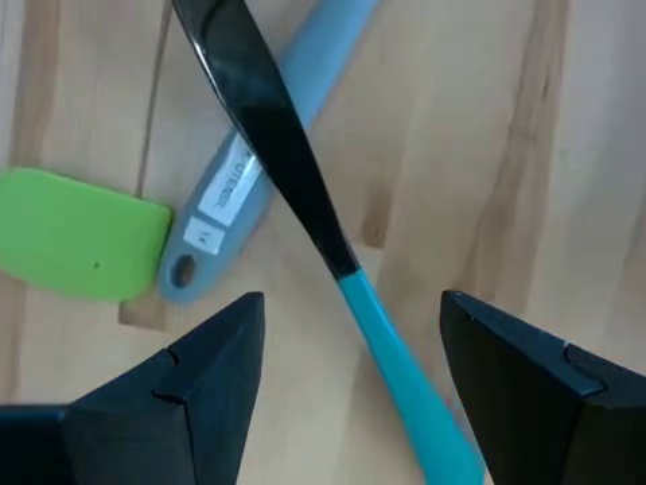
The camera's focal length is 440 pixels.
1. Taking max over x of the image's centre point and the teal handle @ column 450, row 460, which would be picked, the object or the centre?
the object
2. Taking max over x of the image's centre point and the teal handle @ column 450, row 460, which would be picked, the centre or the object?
the object
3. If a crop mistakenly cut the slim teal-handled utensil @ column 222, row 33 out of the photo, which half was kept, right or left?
right
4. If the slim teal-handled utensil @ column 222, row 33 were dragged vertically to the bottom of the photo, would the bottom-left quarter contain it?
yes
